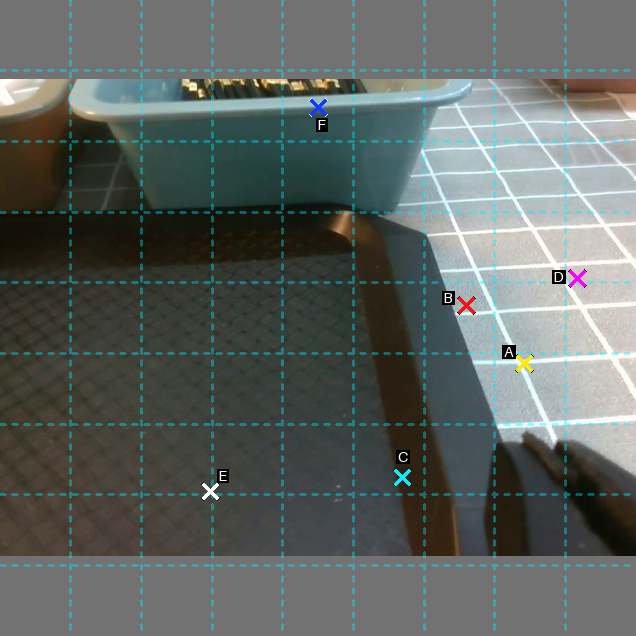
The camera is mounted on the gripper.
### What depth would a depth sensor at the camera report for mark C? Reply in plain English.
That's 0.251 m.

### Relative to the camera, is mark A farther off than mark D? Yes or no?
No.

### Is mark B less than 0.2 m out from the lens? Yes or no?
No.

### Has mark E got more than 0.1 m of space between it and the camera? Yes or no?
Yes.

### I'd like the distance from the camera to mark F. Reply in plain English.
Somewhere near 0.330 m.

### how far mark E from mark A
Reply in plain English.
roughly 0.169 m

